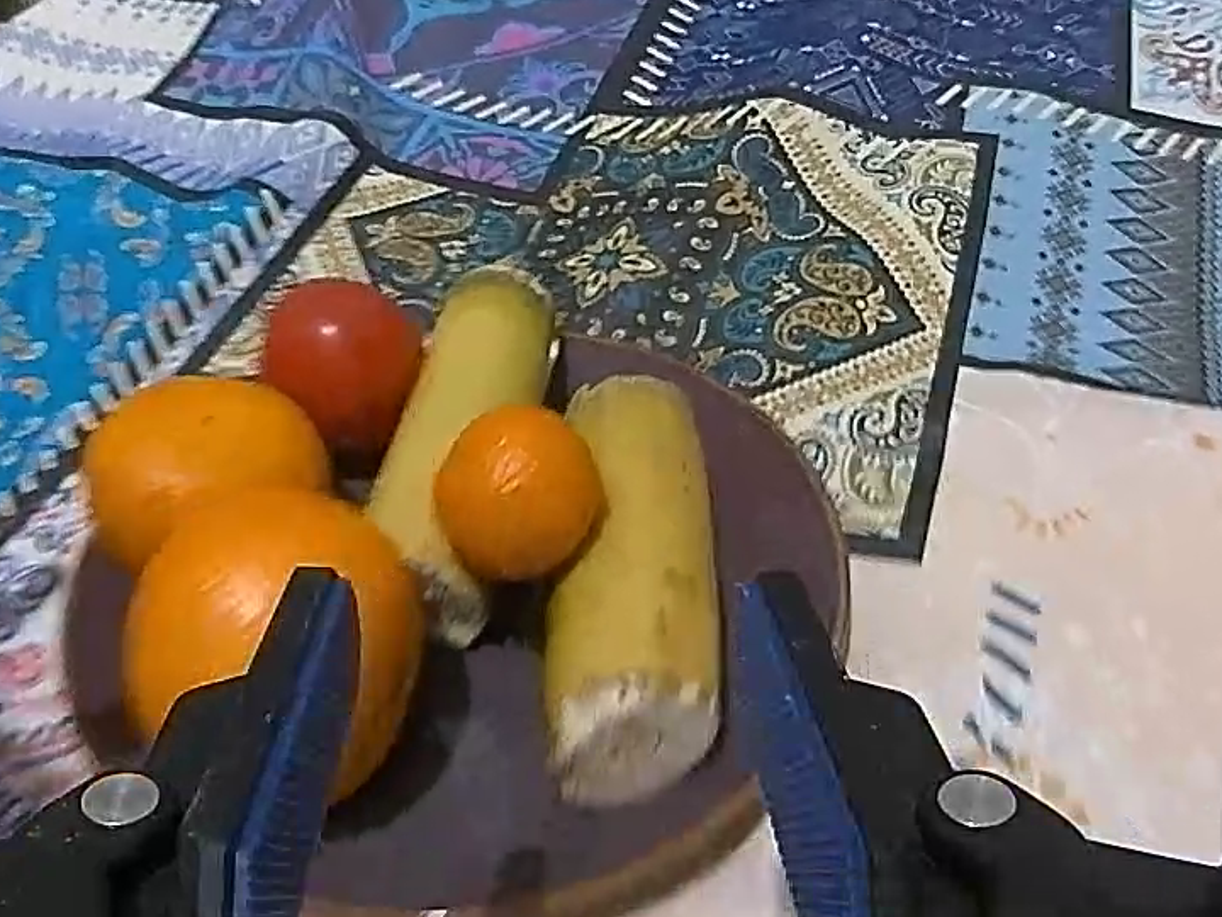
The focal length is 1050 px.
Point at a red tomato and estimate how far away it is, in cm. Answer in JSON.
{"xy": [347, 352], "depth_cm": 27.8}
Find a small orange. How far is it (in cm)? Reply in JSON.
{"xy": [516, 483], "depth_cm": 21.4}
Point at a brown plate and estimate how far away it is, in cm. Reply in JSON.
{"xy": [460, 843], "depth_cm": 19.9}
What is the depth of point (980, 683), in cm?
21.7
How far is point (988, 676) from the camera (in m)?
0.218
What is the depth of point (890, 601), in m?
0.240
